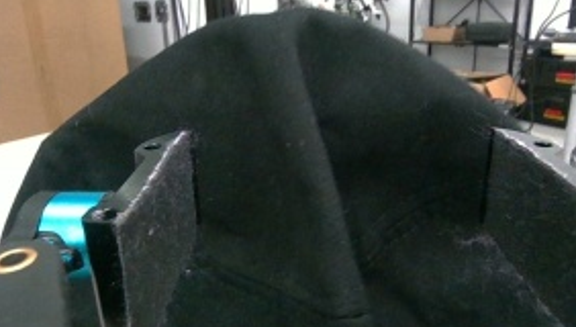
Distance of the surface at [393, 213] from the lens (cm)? 13.9 cm
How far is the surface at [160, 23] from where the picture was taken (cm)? 207.3 cm
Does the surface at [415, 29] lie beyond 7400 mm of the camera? no
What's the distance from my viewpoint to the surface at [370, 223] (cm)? 14.0 cm
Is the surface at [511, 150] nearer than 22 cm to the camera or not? yes
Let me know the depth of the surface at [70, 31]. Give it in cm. 166.7 cm
